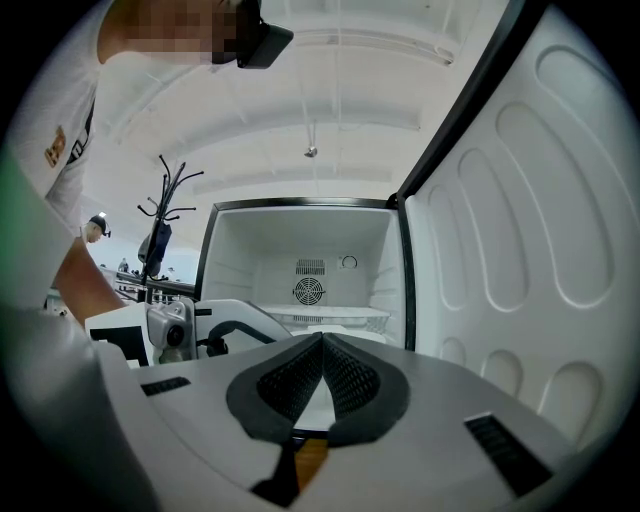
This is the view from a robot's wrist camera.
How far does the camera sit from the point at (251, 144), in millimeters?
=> 2418 millimeters
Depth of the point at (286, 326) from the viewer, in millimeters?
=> 455 millimeters
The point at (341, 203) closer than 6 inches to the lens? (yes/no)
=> no
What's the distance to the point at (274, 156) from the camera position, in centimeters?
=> 275.3 centimeters
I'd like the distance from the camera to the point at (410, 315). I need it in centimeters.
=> 19.7 centimeters
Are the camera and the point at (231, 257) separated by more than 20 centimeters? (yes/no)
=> yes
